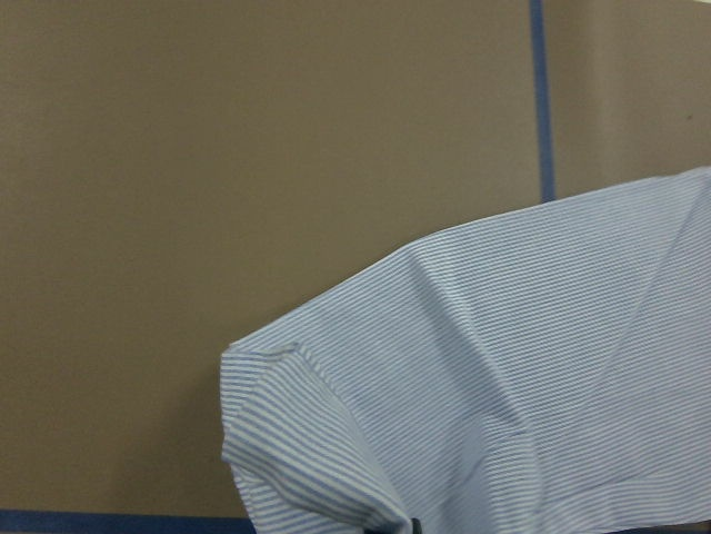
By my estimate, the spot at pixel <163, 198> is 28.0 cm from the camera.
Behind the spot at pixel <100, 462>, at a greater camera distance, sits the spot at pixel <683, 308>, by 7.9 cm.
The straight-line distance between the spot at pixel <448, 295> and the spot at pixel <100, 462> is 19.5 cm.
Measured point to point, the spot at pixel <639, 107> and the spot at pixel <384, 53> are 19.1 cm apart.
Of the spot at pixel <384, 53> and the spot at pixel <254, 175>, the camera is farther from the spot at pixel <384, 53>.
The spot at pixel <639, 107> appears at a camera distance of 37.6 cm.
The spot at pixel <448, 295> has a depth from the camera of 29.1 cm.
